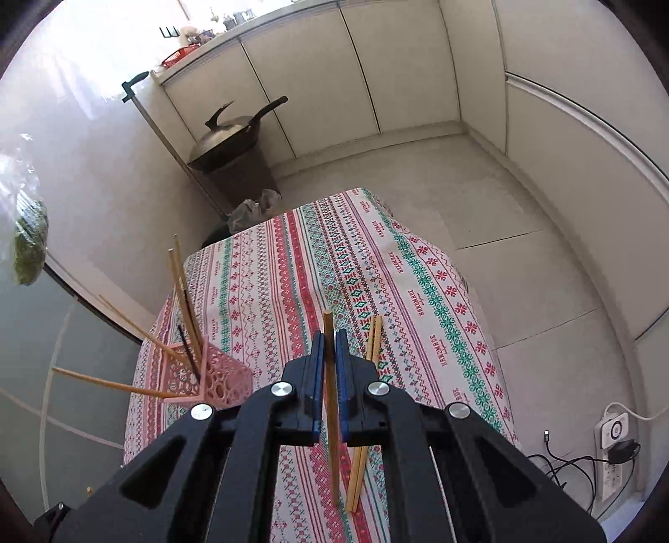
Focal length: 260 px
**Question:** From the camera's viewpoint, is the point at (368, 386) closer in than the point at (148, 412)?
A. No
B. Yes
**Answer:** B.

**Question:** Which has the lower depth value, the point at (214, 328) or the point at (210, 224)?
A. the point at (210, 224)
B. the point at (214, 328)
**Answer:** B.

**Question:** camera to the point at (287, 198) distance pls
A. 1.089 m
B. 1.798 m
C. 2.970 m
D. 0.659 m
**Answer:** A.

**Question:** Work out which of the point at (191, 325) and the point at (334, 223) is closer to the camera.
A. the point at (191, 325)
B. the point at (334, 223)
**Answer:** A.

